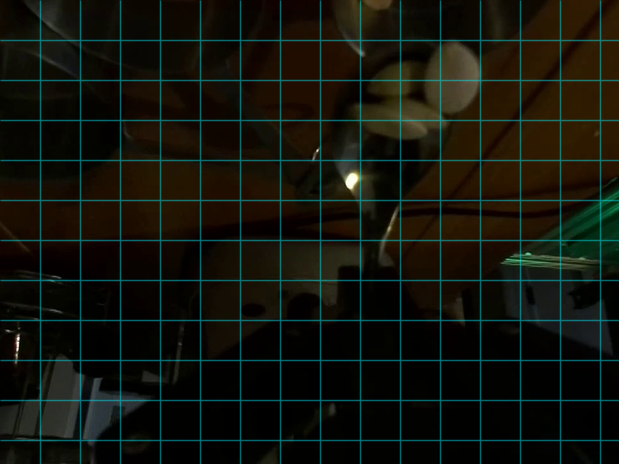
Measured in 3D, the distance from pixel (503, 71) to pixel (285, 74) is 8.8 cm.
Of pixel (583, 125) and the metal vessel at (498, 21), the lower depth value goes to the metal vessel at (498, 21).
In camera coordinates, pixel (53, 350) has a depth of 49.6 cm.
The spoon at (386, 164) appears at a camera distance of 14.2 cm.
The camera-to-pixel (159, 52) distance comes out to 15.3 cm.
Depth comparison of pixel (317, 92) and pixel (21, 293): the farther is pixel (21, 293).
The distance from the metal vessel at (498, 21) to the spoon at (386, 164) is 5.3 cm.
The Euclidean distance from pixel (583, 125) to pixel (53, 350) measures 51.7 cm.
